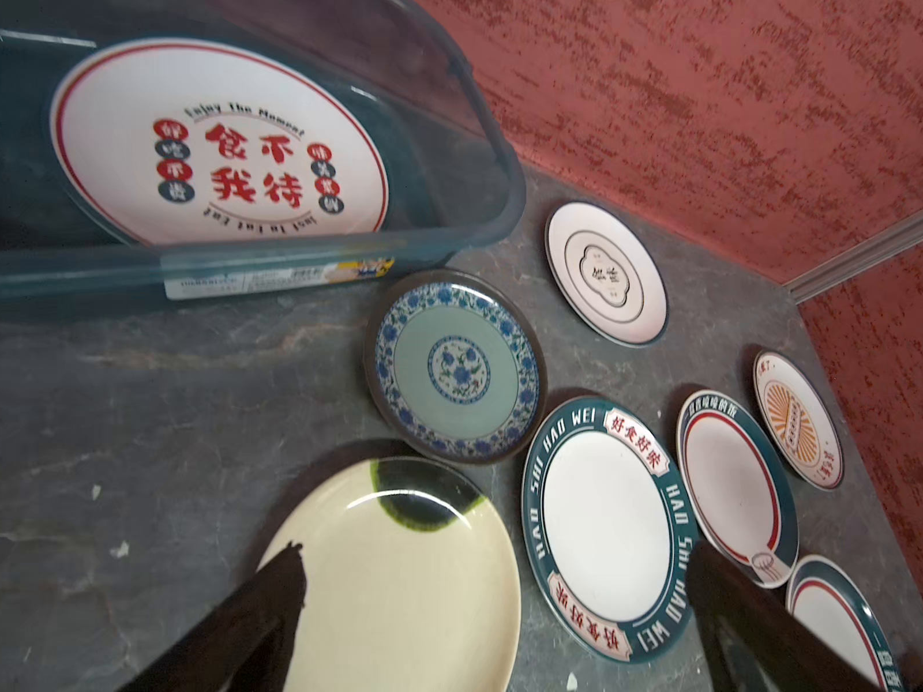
A person stands in front of the camera, facing it. Which of their hands, right or left, is farther from the teal-rimmed plate @ (610, 522)?
Answer:
Right
If the teal-rimmed plate @ (610, 522) were pushed to the left in the image, would it end up nearer the photo's centre?
Answer:
Yes
